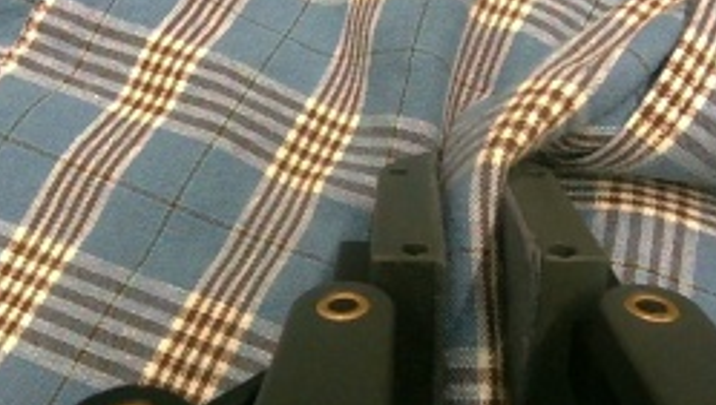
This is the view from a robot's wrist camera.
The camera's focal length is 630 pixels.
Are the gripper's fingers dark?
Yes, the gripper's fingers are dark.

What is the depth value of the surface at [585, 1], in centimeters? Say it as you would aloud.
Fourteen centimetres

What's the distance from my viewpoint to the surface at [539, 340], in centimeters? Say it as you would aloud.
Eight centimetres

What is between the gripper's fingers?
A fold of blue plaid cloth

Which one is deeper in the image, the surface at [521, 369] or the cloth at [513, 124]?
The cloth at [513, 124]

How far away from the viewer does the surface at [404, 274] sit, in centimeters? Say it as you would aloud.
Eight centimetres

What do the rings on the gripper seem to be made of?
Brass-coloured metal

